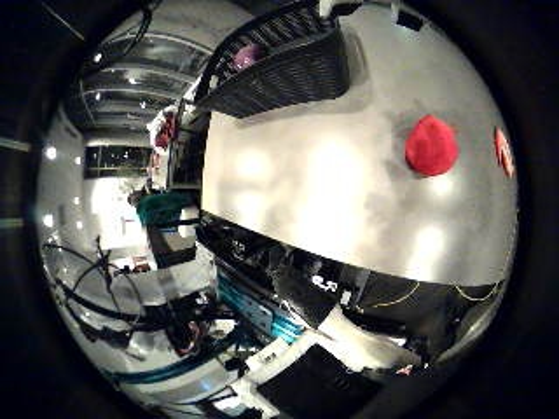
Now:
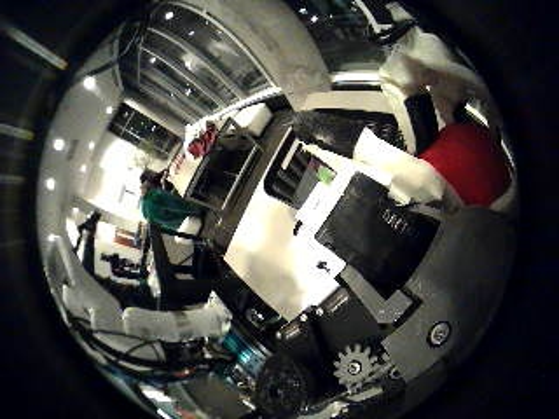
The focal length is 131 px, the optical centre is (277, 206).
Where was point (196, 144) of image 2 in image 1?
[161, 135]
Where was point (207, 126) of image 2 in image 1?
[165, 116]
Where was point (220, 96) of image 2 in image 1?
[174, 90]
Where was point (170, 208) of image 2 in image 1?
[163, 208]
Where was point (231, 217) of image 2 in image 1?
hidden
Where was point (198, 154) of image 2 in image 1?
[166, 144]
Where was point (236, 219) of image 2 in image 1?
hidden
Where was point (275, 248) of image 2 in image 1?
[233, 165]
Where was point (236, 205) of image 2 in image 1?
hidden
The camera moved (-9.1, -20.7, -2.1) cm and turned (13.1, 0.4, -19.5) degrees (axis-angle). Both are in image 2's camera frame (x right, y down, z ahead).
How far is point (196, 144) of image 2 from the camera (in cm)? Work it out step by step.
In image 1: (161, 135)
Lens distortion: too large to triangulate
Depth by eye ~ 112.5 cm
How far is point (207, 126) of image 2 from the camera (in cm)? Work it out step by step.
In image 1: (165, 116)
Lens distortion: too large to triangulate
Depth by eye ~ 117.6 cm
